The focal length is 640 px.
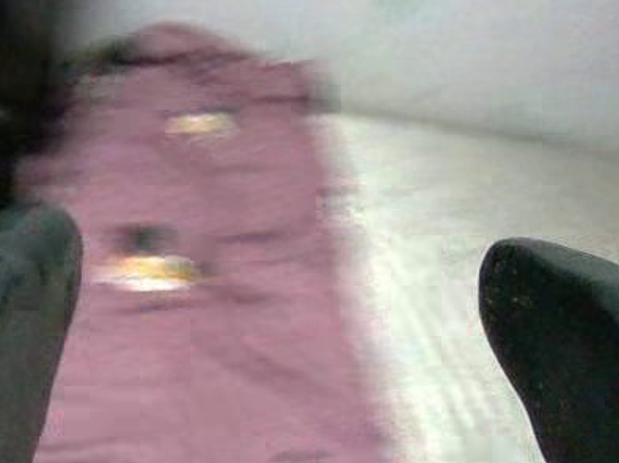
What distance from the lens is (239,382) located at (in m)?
0.61

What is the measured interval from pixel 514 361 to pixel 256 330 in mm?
584

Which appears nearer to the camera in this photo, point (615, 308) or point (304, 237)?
point (615, 308)

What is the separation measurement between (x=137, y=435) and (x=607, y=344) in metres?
0.51

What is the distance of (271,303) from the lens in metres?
0.70

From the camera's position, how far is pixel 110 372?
59.1 centimetres

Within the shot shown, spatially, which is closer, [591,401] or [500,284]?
[591,401]

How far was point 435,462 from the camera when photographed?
1.993ft

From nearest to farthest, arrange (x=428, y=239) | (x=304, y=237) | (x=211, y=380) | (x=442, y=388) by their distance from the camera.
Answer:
1. (x=211, y=380)
2. (x=442, y=388)
3. (x=304, y=237)
4. (x=428, y=239)

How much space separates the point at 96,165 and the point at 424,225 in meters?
0.51

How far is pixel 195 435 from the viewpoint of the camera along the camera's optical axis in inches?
21.43

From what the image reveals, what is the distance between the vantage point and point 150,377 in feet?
1.95

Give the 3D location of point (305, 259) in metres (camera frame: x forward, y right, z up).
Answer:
(0.809, -0.008, -0.035)

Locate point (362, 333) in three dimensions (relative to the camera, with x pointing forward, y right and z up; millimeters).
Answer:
(707, 55, -110)

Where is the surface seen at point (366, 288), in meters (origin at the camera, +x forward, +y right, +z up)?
(0.834, 0.071, -0.072)

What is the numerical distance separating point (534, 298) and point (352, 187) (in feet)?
3.33

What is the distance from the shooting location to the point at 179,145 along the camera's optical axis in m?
1.01

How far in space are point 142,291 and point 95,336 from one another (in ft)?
0.29

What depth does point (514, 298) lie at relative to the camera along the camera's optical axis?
9.6 centimetres

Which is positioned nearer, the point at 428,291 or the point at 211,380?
the point at 211,380

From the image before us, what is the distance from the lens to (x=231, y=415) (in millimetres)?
569

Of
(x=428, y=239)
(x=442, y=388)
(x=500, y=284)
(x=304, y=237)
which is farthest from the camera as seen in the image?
(x=428, y=239)

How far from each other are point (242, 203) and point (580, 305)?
828mm
